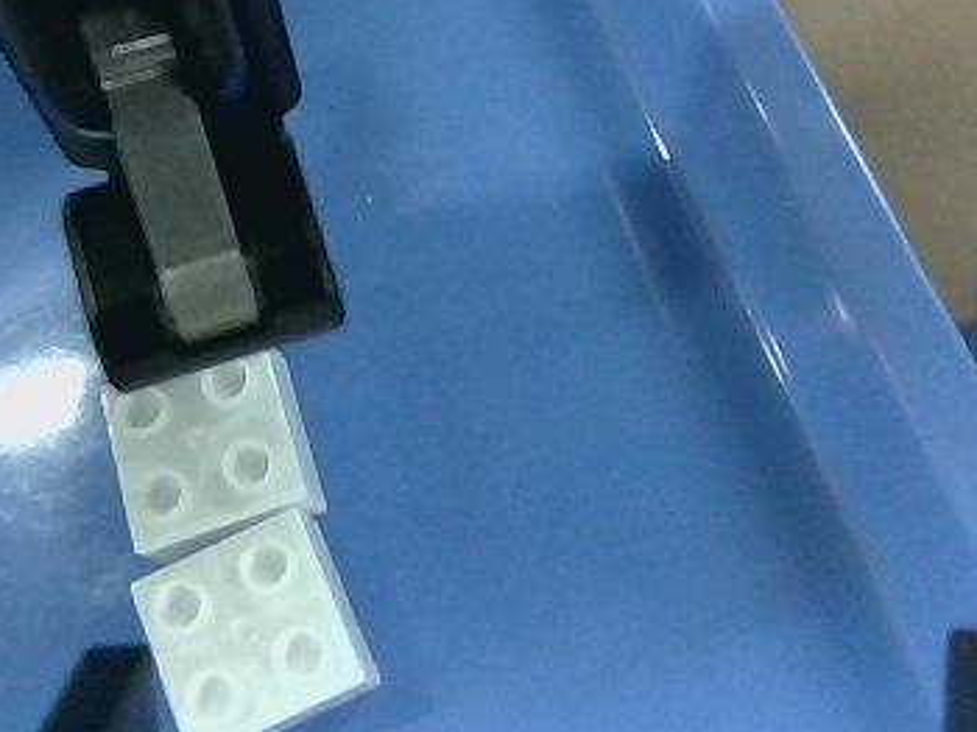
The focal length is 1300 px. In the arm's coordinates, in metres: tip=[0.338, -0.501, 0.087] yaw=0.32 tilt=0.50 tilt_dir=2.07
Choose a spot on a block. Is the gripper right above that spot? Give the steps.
Block: pixel (252, 630)
Where the gripper would land: (561, 682)
Gap right in the image ≈ -0.051 m
Gap up in the image ≈ 0.009 m
Image right, in the arm's axes = (cos(yaw), sin(yaw)) = (cos(0.32), sin(0.32)) = (0.949, 0.315)
Image up, in the arm's axes = (-sin(yaw), cos(yaw)) = (-0.315, 0.949)
Move = gap right × image right + gap up × image up = -0.051 × (0.949, 0.315) + 0.009 × (-0.315, 0.949) = (-0.051, -0.008) m
New position = tip + move = (0.338, -0.501) + (-0.051, -0.008) = (0.287, -0.509) m
Distance to move = √((-0.051)² + (-0.008)²) = 0.052 m
Lined up (within 0.02 m)? 0.052 ≥ 0.02, so no
